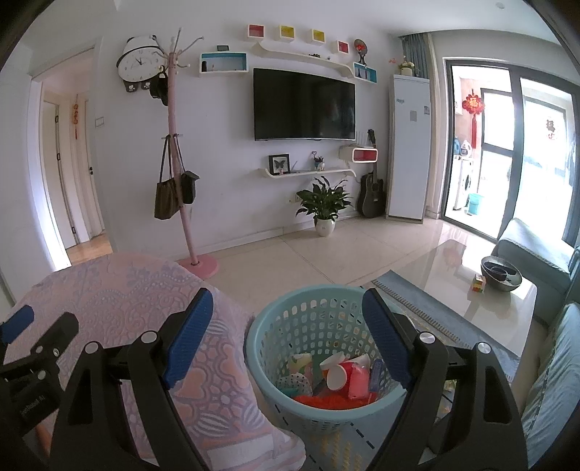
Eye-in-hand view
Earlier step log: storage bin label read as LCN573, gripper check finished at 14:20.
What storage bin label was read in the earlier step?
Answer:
LCN573
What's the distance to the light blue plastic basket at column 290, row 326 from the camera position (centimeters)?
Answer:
41 cm
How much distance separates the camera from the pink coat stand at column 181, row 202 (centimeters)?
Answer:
138 cm
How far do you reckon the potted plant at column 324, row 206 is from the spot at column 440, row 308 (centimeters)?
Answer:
141 cm
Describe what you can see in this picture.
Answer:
A bright living room with household furnishings and a round tub holding assorted items, seen between black and blue gripper fingers.
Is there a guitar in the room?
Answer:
Yes, by the wall
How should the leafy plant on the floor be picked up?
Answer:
By its pot, keeping it upright
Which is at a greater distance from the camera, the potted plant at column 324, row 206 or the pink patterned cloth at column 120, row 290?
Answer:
the potted plant
